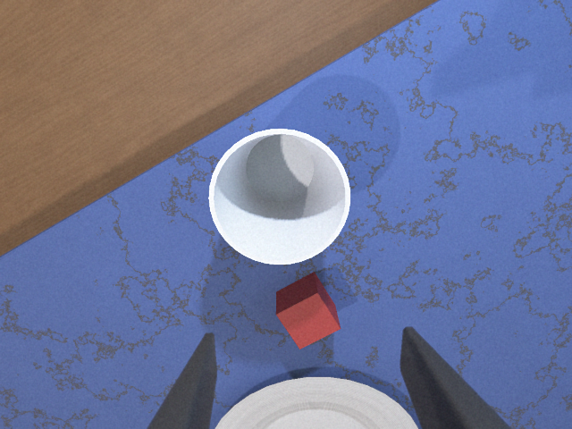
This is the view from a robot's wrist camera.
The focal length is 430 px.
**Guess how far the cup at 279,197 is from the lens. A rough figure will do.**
36 cm

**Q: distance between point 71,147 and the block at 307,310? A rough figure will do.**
84 cm

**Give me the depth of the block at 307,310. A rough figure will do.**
36 cm

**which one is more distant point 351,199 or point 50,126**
Point 50,126

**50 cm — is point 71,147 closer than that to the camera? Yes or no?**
No

